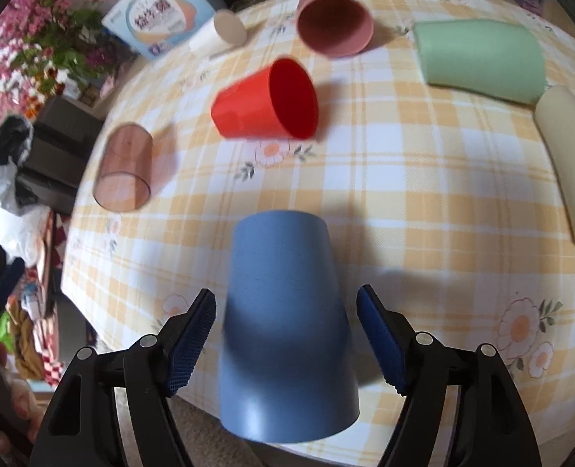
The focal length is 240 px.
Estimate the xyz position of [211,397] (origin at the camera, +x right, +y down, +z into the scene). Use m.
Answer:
(-0.064, 0.139, 0.162)

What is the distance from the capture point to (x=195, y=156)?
0.755 ft

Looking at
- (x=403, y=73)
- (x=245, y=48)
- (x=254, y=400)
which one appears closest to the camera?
(x=254, y=400)

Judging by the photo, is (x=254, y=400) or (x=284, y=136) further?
(x=284, y=136)

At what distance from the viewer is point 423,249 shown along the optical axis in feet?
0.430

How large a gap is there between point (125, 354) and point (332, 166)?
0.164m

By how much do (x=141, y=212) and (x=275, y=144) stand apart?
181 millimetres

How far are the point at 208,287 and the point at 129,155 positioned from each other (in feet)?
0.553

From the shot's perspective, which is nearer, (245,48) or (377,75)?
(377,75)

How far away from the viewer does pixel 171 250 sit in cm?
21.3

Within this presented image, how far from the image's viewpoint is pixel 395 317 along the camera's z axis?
8.5 cm

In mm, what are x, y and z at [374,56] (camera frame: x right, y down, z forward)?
(86, -173, 176)

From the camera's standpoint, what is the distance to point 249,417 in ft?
0.230

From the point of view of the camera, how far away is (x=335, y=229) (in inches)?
6.15

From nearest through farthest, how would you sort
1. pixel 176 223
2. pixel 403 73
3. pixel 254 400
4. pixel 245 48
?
pixel 254 400
pixel 403 73
pixel 176 223
pixel 245 48

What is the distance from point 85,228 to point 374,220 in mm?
469

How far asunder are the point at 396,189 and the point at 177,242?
0.626 ft

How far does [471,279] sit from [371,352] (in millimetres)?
77

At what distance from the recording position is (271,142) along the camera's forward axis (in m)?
0.194

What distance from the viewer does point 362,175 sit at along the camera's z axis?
0.157 metres

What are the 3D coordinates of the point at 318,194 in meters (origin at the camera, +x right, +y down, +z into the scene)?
(0.022, -0.028, 0.167)

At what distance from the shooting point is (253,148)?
0.201 metres
